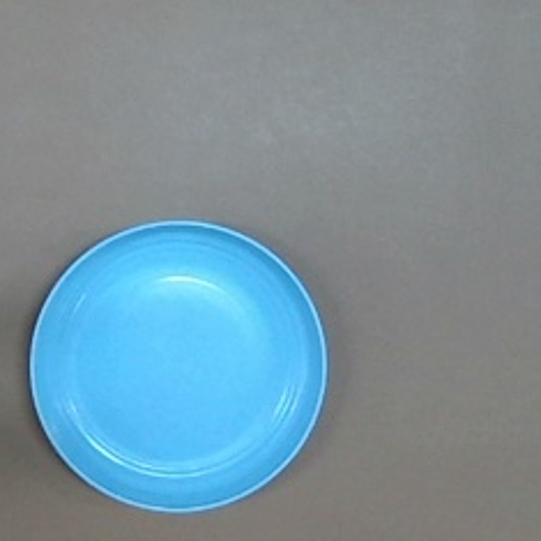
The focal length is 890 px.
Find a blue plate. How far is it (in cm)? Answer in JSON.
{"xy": [178, 367], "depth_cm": 61.4}
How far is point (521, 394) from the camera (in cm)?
62.0
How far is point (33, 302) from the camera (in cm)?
61.3
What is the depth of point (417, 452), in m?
0.625
